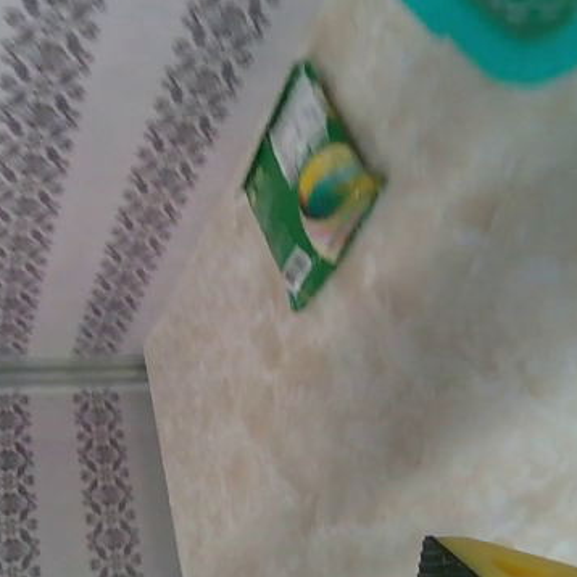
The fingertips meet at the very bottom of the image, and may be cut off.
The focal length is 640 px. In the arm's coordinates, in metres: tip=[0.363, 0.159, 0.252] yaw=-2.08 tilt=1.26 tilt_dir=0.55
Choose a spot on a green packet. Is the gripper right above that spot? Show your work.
Green packet: at (311, 192)
Going straight down, the gripper lands: right of the picture
Offset right in the picture ≈ -0.312 m
Offset up in the picture ≈ 0.146 m
Picture right, in the arm's axes = (cos(yaw), sin(yaw)) = (cos(-2.08), sin(-2.08)) = (-0.487, -0.873)
Picture up, in the arm's axes = (-sin(yaw), cos(yaw)) = (0.873, -0.487)
Move = offset right × picture right + offset up × picture up = -0.312 × (-0.487, -0.873) + 0.146 × (0.873, -0.487) = (0.279, 0.201) m
Target = tip + move = (0.363, 0.159) + (0.279, 0.201) = (0.642, 0.360) m
Distance to move = √(0.279² + 0.201²) = 0.344 m
Lined up (within 0.02 m)? 0.344 ≥ 0.02, so no
